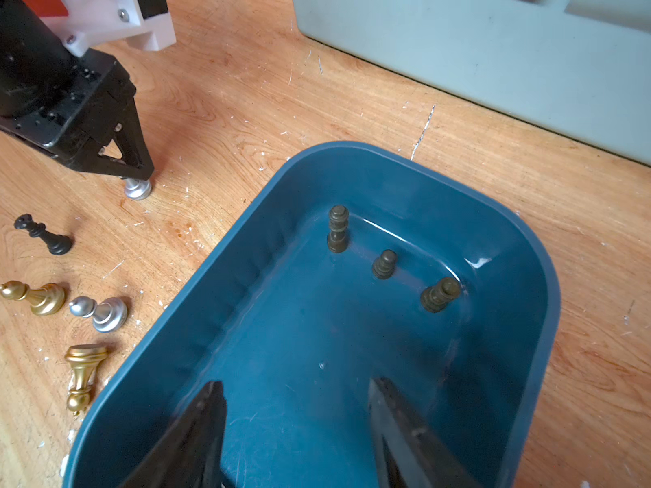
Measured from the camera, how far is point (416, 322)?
0.666 ft

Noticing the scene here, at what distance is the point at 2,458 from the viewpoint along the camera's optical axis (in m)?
0.168

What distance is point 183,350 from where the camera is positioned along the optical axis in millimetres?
163

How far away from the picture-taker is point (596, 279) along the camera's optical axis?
21.9cm

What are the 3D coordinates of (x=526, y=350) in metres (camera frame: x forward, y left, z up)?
(0.143, -0.095, -0.047)

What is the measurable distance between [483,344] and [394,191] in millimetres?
105

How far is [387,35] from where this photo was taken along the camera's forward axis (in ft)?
0.903

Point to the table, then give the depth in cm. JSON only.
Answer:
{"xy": [252, 84], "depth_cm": 31.3}

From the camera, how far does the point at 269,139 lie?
0.278 m

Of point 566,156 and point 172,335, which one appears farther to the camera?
point 566,156

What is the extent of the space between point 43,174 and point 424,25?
1.342 ft

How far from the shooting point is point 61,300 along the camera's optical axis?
8.18 inches

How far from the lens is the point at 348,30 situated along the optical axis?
0.295 metres

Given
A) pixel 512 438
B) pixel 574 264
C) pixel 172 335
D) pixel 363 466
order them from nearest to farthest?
pixel 512 438, pixel 172 335, pixel 363 466, pixel 574 264

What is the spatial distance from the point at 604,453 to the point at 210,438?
0.224m

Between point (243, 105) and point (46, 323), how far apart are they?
26.8 centimetres

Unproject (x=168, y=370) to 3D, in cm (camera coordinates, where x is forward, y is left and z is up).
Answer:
(15.7, 9.5, -7.1)

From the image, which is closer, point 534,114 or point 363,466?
point 363,466
